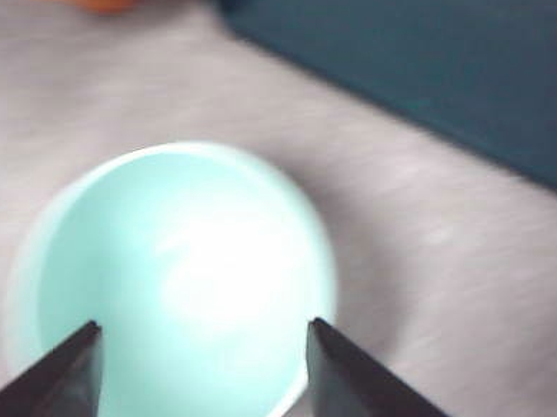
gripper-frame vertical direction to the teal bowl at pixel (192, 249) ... down
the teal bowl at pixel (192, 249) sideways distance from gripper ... left 0.5 cm
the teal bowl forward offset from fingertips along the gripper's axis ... 16.3 cm
